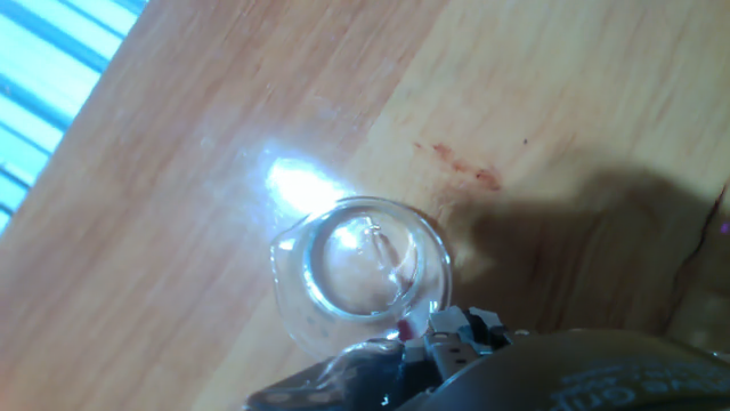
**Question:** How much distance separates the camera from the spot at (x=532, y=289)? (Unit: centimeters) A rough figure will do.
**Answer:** 34 centimeters

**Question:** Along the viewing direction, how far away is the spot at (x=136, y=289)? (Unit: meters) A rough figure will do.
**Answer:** 0.33 meters

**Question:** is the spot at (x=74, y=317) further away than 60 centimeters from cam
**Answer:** No

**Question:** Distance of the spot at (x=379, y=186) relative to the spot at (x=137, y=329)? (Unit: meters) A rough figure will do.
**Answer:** 0.18 meters

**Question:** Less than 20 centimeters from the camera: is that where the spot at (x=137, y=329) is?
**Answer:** No

